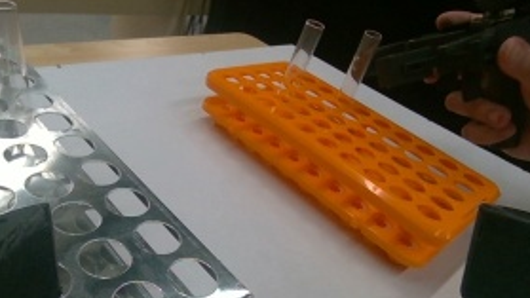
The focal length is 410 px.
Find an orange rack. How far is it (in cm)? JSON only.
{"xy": [399, 190], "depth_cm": 29.6}
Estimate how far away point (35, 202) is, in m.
0.163
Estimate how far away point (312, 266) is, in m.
0.284
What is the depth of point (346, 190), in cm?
32.3
